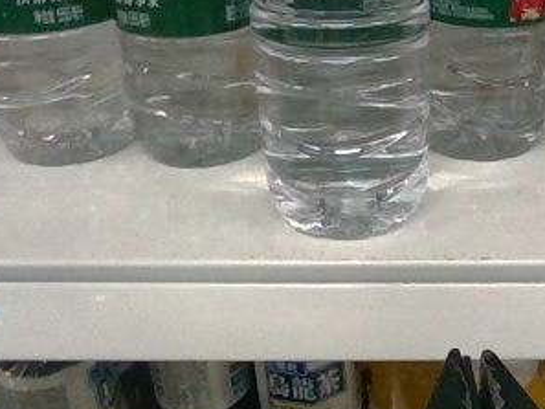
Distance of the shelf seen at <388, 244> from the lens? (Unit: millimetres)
Estimated at 272 mm.
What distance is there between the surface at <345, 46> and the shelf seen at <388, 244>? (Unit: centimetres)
That's roughly 7.7 cm.
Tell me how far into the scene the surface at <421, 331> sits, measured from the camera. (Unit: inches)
That's 10.2 in.
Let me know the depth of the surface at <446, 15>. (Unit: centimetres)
I'd say 29.7 cm.
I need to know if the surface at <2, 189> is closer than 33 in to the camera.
Yep
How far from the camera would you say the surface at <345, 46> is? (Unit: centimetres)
Its depth is about 23.9 cm.
